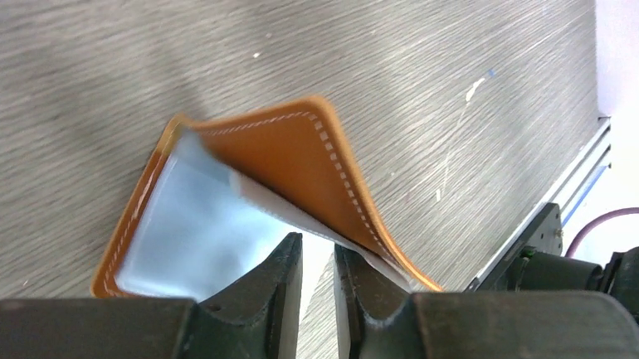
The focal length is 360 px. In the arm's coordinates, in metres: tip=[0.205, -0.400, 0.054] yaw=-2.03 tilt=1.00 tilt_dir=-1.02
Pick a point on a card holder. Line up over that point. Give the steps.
Card holder: pixel (286, 157)
Where the gripper would land: (316, 244)
Offset right in the picture ~ -0.033 m
Offset up in the picture ~ 0.034 m
Picture right, in the arm's axes = (cos(yaw), sin(yaw)) = (cos(-2.03), sin(-2.03)) = (-0.443, -0.896)
Picture up, in the arm's axes = (-sin(yaw), cos(yaw)) = (0.896, -0.443)
Move = offset right * picture right + offset up * picture up = -0.033 * (-0.443, -0.896) + 0.034 * (0.896, -0.443) = (0.045, 0.015) m
Goal = tip + move = (0.205, -0.400) + (0.045, 0.015) = (0.250, -0.385) m
Distance to move = sqrt(0.045**2 + 0.015**2) = 0.047 m
Lined up already (within 0.02 m)? 0.047 >= 0.02, so no
